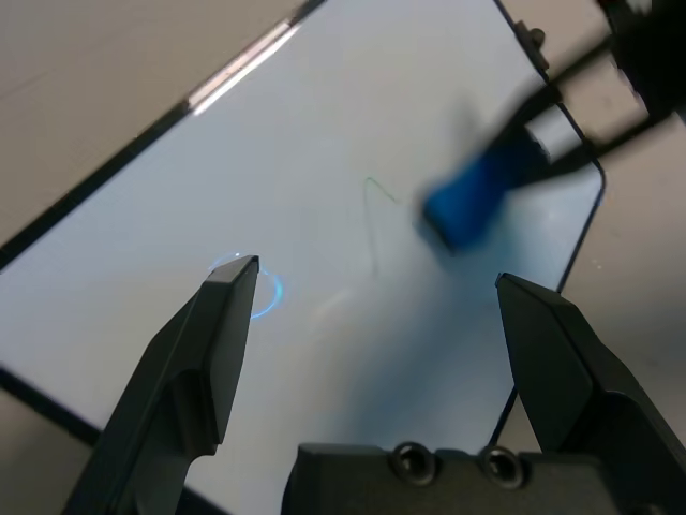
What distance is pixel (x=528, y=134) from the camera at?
221 mm
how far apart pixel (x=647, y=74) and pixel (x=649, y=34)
14 mm
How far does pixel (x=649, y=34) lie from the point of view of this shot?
159 mm
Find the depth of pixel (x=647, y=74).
161 mm
